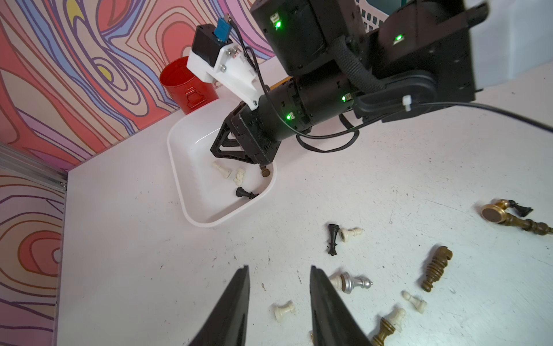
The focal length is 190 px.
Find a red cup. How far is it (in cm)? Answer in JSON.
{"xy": [193, 92], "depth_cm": 39.8}
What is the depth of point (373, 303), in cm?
25.8
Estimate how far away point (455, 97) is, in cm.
15.0
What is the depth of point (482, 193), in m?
0.298
